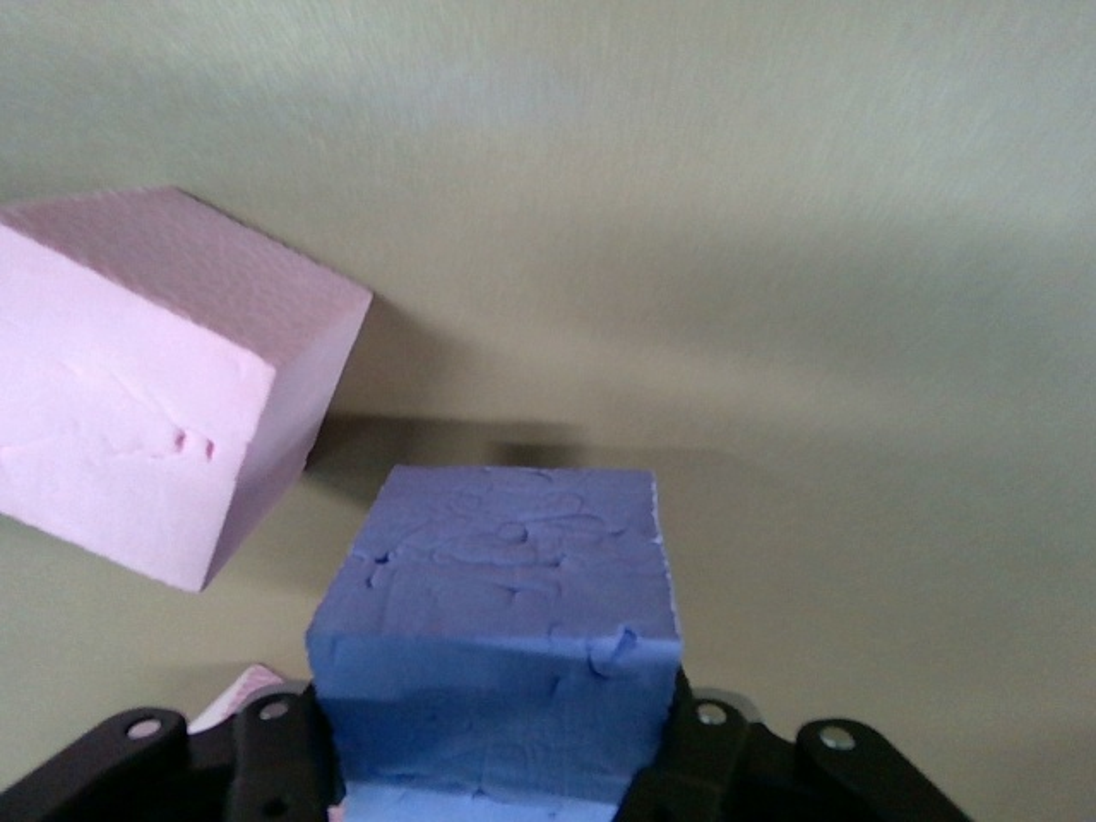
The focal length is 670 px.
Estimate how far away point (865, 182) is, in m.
0.16
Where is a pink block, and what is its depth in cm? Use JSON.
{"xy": [177, 346], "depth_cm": 12.5}
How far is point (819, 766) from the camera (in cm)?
9.9
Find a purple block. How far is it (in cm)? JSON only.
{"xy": [497, 641], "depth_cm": 10.8}
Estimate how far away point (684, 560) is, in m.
0.21
